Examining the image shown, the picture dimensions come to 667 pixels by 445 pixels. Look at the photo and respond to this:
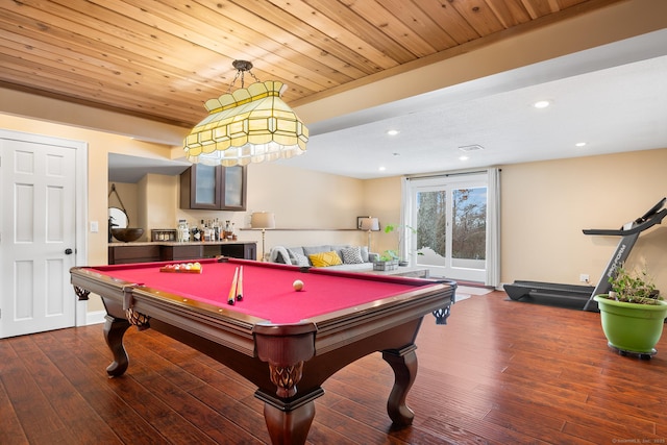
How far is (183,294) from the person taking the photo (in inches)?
70.1

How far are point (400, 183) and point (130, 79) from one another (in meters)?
6.30

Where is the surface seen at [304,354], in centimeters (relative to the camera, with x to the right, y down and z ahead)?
(-10, 45, 120)

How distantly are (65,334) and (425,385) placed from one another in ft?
12.2

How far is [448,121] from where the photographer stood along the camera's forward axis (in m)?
4.07

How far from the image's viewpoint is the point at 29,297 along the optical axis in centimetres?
377

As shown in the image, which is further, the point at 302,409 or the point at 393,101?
the point at 393,101

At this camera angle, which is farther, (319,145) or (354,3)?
(319,145)

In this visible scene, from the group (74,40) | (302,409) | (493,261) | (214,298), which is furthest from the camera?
(493,261)

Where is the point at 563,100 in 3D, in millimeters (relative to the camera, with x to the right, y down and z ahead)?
(2200, -1168, 3387)

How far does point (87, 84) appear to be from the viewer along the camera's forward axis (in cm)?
294

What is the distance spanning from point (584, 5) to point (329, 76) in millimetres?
1619

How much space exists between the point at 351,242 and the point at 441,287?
252 inches

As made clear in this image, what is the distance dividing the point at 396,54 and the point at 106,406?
9.82 feet

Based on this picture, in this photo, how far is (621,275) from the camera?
3.40 m

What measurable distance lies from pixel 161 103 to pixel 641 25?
3.55 meters

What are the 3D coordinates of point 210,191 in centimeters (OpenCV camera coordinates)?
(-182, -46, 521)

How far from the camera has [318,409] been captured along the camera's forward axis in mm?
2281

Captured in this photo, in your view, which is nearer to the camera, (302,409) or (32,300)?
(302,409)

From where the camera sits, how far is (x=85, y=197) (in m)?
4.09

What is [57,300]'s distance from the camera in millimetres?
3941

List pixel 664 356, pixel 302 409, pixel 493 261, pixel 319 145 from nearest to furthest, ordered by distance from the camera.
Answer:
1. pixel 302 409
2. pixel 664 356
3. pixel 319 145
4. pixel 493 261

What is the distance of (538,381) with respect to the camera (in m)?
2.67
